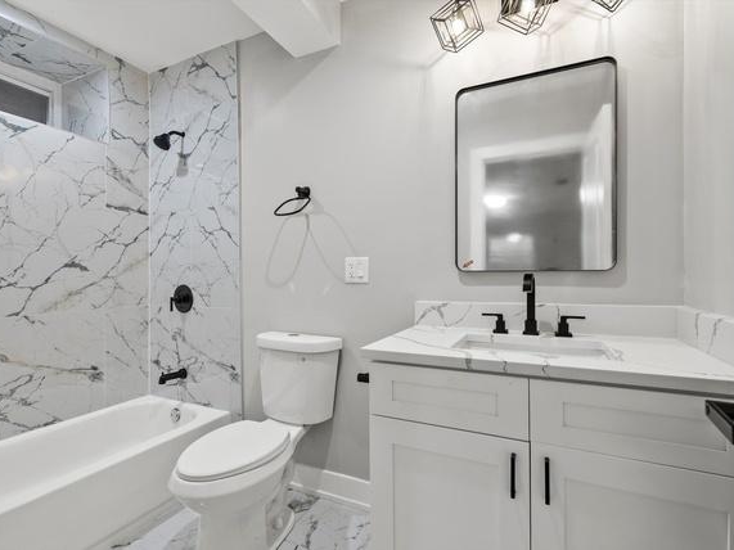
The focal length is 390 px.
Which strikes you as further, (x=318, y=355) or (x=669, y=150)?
(x=318, y=355)

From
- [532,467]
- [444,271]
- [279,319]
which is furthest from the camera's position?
[279,319]

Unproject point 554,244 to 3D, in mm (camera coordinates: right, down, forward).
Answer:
(698, -113, 1464)

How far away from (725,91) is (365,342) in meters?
1.45

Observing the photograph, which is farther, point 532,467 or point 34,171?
point 34,171

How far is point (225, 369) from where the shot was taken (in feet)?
6.94

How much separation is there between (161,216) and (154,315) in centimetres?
61

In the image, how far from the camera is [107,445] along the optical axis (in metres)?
2.00

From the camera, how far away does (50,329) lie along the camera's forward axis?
1.91m

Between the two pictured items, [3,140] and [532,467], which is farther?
[3,140]

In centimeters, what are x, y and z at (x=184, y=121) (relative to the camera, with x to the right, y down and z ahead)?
(-109, -91, 226)

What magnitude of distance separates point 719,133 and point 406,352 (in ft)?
3.46

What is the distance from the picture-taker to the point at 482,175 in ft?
5.16

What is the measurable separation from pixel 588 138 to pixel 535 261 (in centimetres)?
47

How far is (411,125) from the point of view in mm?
1698

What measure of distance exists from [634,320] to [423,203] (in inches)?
34.6

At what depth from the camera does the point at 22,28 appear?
184 centimetres

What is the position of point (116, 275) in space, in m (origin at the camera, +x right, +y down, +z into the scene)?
(-1.47, 0.00, 2.21)

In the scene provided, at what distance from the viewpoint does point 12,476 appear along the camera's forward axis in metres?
1.62

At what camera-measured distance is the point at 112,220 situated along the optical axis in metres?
2.19

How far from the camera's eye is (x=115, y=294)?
86.6 inches

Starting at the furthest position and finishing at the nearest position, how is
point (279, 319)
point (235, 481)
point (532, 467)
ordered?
point (279, 319) > point (235, 481) > point (532, 467)

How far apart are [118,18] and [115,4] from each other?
0.32 ft
